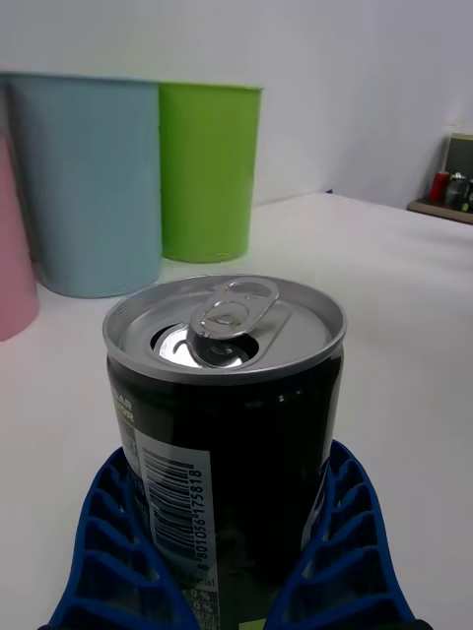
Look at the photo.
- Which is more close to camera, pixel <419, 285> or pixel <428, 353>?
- Pixel <428, 353>.
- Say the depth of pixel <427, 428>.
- About 29.4 cm.
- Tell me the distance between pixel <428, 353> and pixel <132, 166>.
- About 35.4 cm.
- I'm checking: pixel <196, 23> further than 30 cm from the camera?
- Yes.
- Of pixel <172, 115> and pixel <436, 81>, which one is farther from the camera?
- Pixel <436, 81>.
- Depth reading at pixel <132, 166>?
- About 39.8 cm.
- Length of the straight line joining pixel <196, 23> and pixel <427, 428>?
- About 62.4 cm.
